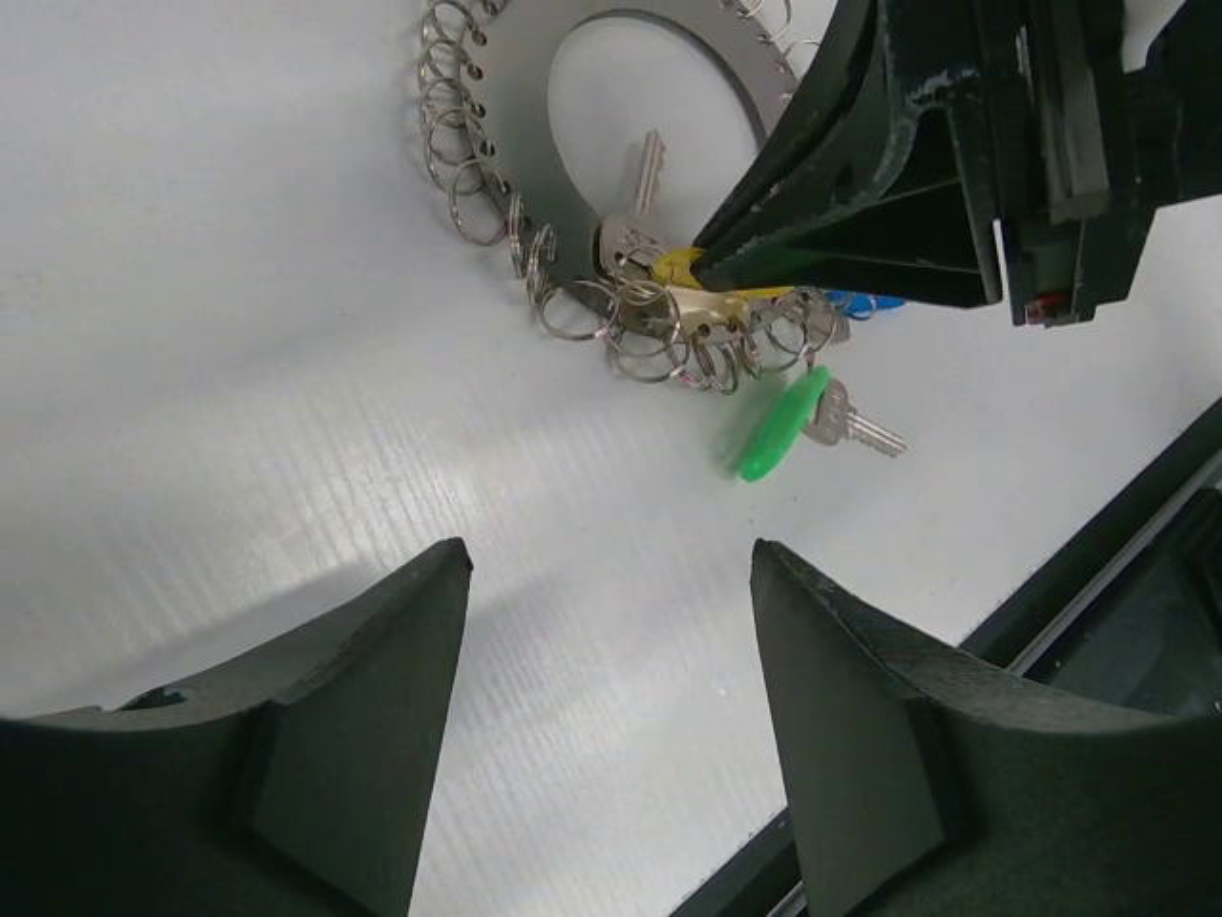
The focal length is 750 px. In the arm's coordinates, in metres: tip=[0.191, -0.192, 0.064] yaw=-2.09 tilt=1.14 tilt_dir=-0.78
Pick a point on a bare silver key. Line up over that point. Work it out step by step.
Bare silver key: pixel (837, 421)
Going straight down, the gripper lands at: (503, 569)
Gap right in the image ≈ 0.123 m
Gap up in the image ≈ 0.055 m
Image right, in the arm's axes = (cos(yaw), sin(yaw)) = (cos(-2.09), sin(-2.09)) = (-0.496, -0.868)
Image up, in the arm's axes = (-sin(yaw), cos(yaw)) = (0.868, -0.496)
Move = gap right × image right + gap up × image up = 0.123 × (-0.496, -0.868) + 0.055 × (0.868, -0.496) = (-0.013, -0.134) m
New position = tip + move = (0.191, -0.192) + (-0.013, -0.134) = (0.178, -0.326) m
Distance to move = √((-0.013)² + (-0.134)²) = 0.135 m
Lined up before the move (within 0.02 m)? 0.135 ≥ 0.02, so no
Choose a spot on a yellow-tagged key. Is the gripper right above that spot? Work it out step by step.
Yellow-tagged key: pixel (673, 268)
Going straight down, the gripper lands at: (503, 569)
Gap right in the image ≈ 0.044 m
Gap up in the image ≈ 0.088 m
Image right, in the arm's axes = (cos(yaw), sin(yaw)) = (cos(-2.09), sin(-2.09)) = (-0.496, -0.868)
Image up, in the arm's axes = (-sin(yaw), cos(yaw)) = (0.868, -0.496)
Move = gap right × image right + gap up × image up = 0.044 × (-0.496, -0.868) + 0.088 × (0.868, -0.496) = (0.055, -0.082) m
New position = tip + move = (0.191, -0.192) + (0.055, -0.082) = (0.246, -0.274) m
Distance to move = √(0.055² + (-0.082)²) = 0.099 m
Lined up (within 0.02 m)? 0.099 ≥ 0.02, so no
